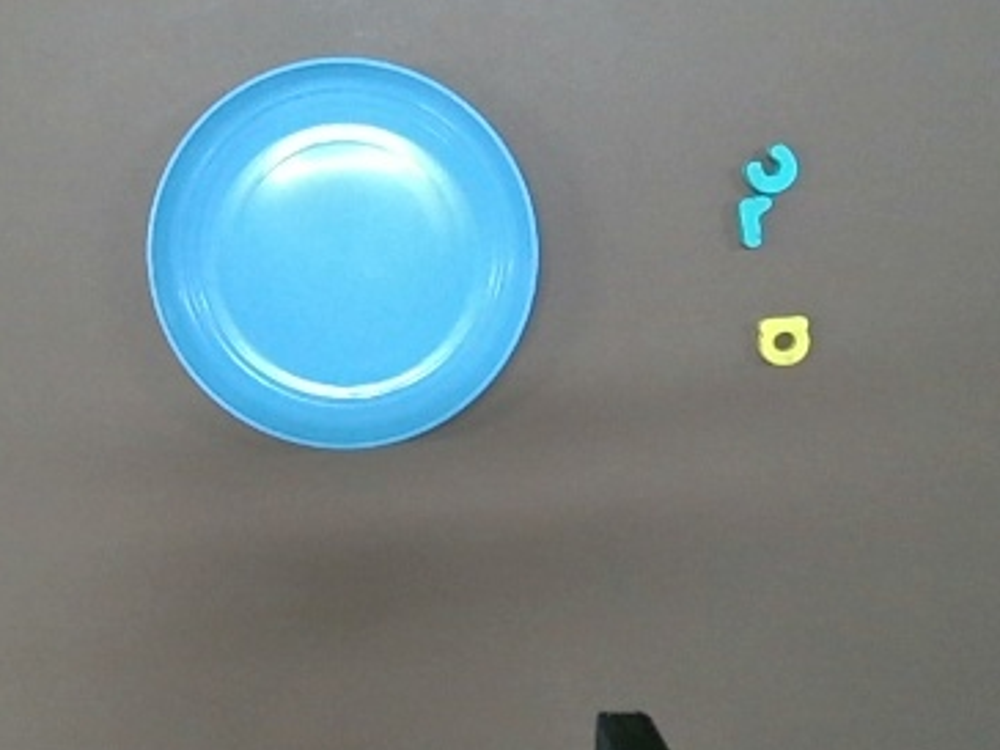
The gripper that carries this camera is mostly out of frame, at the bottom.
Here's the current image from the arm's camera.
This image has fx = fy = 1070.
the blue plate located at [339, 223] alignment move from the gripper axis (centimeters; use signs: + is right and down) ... 0.3, -8.5
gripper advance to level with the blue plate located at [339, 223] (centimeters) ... 39.7
